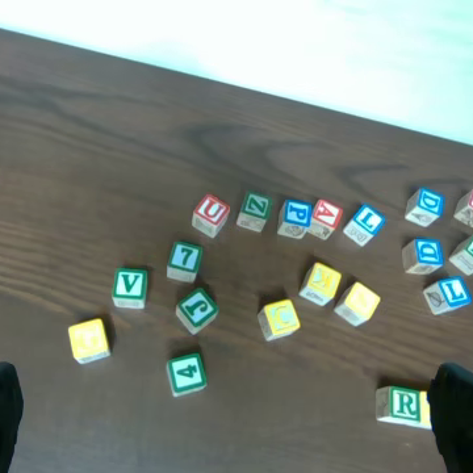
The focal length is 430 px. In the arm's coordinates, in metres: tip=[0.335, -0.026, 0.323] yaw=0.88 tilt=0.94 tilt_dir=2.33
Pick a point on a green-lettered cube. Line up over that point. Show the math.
Green-lettered cube: pixel (185, 368)
Going straight down, the gripper lands at: (162, 436)
Gap right in the picture ≈ 0.015 m
Gap up in the picture ≈ 0.055 m
Picture right, in the arm's axes = (cos(yaw), sin(yaw)) = (cos(0.88), sin(0.88)) = (0.637, 0.771)
Picture up, in the arm's axes = (-sin(yaw), cos(yaw)) = (-0.771, 0.637)
Move = gap right · picture right + gap up · picture up = 0.015 · (0.637, 0.771) + 0.055 · (-0.771, 0.637) = (-0.033, 0.047) m
Target = tip + move = (0.335, -0.026) + (-0.033, 0.047) = (0.302, 0.021) m
Distance to move = √((-0.033)² + 0.047²) = 0.057 m
Lined up before moving (within 0.02 m)? 0.057 ≥ 0.02, so no
